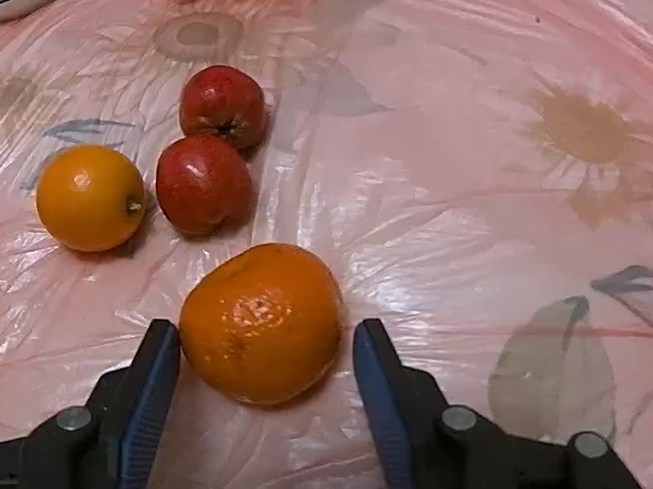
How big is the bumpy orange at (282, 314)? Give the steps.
True size: about 4.4 cm
Edge pixels: (196, 370), (335, 281)
Apparent size = sqrt((335 - 196)^2 + (370 - 281)^2) = 165 px
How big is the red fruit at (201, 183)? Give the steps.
True size: about 3.2 cm
Edge pixels: (158, 200), (247, 166)
Apparent size = sqrt((247 - 158)^2 + (200 - 166)^2) = 95 px
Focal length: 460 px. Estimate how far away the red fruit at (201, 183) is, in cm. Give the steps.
Depth = focal length * true size / apparent size = 460 * 3.2 / 95 = 15.5 cm
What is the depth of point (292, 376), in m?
0.110
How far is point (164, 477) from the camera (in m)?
0.108
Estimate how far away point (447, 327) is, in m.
0.124
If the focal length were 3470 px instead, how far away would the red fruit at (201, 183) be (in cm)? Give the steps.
Depth = focal length * true size / apparent size = 3470 * 3.2 / 95 = 116.9 cm
